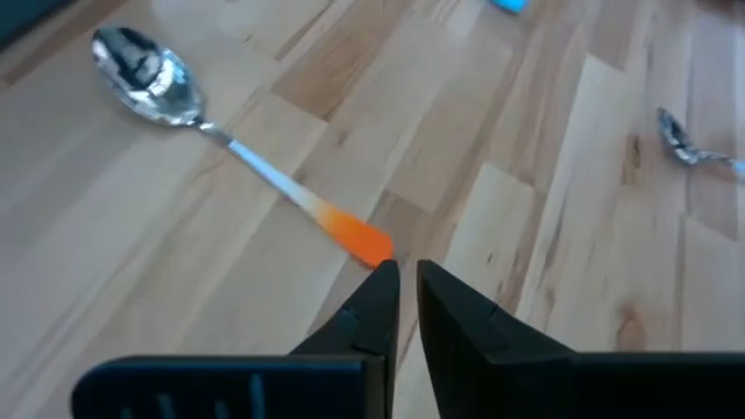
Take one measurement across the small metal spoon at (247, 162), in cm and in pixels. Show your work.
Physical span ≈ 16.4 cm
Opposite edges: (95, 32), (367, 264)
Apparent span = sqrt((367 - 95)^2 + (264 - 32)^2) = 358 px
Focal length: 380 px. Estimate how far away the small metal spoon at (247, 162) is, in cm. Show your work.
Depth = focal length * physical span / apparent span = 380 * 16.4 / 358 = 17.4 cm
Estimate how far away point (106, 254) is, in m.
0.16
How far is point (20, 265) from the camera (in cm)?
14.8
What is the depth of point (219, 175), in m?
0.18
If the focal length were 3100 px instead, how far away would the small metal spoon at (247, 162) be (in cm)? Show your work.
Depth = focal length * physical span / apparent span = 3100 * 16.4 / 358 = 142.0 cm
